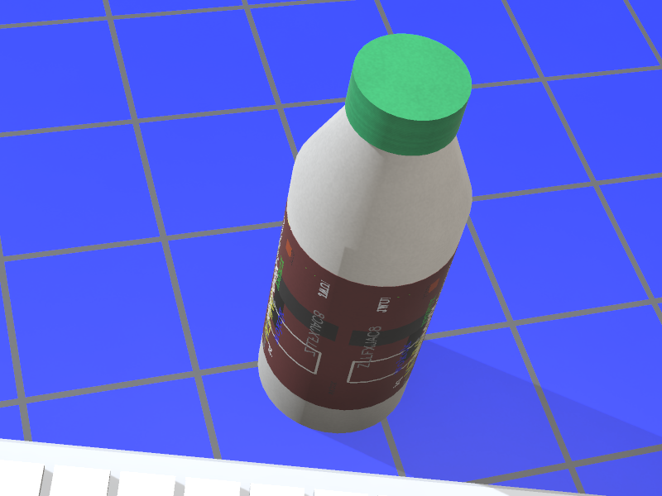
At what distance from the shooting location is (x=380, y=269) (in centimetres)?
34.2

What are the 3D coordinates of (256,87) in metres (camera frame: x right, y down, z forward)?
(-0.029, -0.062, 0.500)

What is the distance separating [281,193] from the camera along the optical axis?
47.0 cm

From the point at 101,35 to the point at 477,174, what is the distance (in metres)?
0.156

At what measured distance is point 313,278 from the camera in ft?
1.167

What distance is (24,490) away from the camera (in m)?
0.367

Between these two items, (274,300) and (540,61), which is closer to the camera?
(274,300)

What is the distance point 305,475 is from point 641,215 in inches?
7.11

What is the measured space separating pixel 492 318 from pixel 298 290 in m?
0.107

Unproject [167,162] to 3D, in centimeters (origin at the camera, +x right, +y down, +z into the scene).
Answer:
(-6.0, -3.1, 47.1)

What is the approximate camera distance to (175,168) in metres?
0.469

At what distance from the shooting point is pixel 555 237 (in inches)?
18.73

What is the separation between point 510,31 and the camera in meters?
0.541

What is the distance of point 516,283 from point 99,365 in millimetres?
150

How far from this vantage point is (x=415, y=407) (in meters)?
0.423

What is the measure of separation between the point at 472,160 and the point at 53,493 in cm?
21.0

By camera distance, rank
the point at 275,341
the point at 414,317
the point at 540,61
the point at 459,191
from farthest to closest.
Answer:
the point at 540,61
the point at 275,341
the point at 414,317
the point at 459,191

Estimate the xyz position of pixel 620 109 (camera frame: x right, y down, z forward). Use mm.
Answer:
(117, -56, 522)

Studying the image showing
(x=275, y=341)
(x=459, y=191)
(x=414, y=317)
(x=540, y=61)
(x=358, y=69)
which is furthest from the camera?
(x=540, y=61)

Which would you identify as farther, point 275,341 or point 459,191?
point 275,341

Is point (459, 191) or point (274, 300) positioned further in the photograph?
point (274, 300)

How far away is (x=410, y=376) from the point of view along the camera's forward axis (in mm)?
430

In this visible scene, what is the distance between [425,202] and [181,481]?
0.116 meters
